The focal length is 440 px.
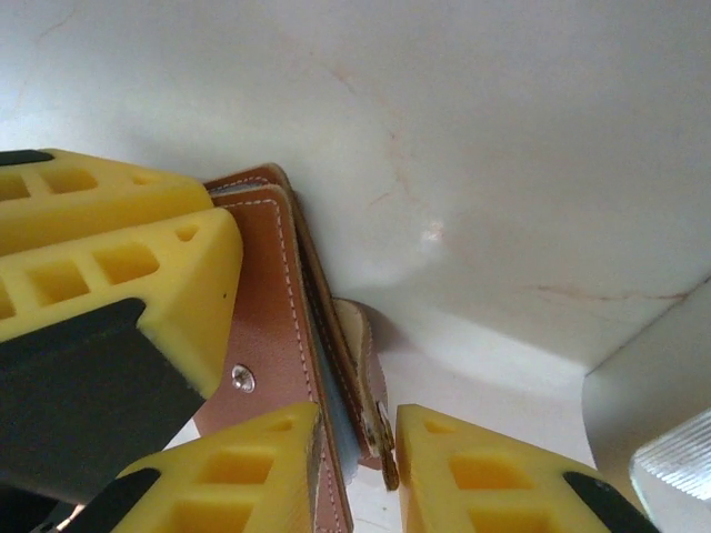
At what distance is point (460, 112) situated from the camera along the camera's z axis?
0.277ft

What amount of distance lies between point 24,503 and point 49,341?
0.056 meters

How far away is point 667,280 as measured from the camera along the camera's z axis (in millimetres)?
79

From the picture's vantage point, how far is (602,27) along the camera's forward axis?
67 millimetres

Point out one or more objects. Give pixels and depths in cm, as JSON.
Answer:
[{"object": "pale blue credit card", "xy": [339, 445], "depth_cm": 12.4}, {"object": "card holder", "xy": [272, 312], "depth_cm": 11.4}, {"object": "metal snap", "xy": [242, 379], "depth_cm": 12.8}]

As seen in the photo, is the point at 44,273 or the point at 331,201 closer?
the point at 44,273

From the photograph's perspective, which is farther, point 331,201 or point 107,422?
point 331,201

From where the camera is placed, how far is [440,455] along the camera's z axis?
0.225 feet

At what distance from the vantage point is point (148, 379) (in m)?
0.081

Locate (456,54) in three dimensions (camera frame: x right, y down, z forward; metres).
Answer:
(0.019, -0.039, 0.080)

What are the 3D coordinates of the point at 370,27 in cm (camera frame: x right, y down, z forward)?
(0.3, -4.7, 8.5)

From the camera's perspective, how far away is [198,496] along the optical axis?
5.8cm

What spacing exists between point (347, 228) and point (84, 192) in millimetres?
60

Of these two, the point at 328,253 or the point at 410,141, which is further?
the point at 328,253

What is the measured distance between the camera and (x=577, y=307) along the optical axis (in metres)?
0.091

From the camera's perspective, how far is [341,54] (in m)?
0.091

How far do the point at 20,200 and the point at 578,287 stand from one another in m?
0.114
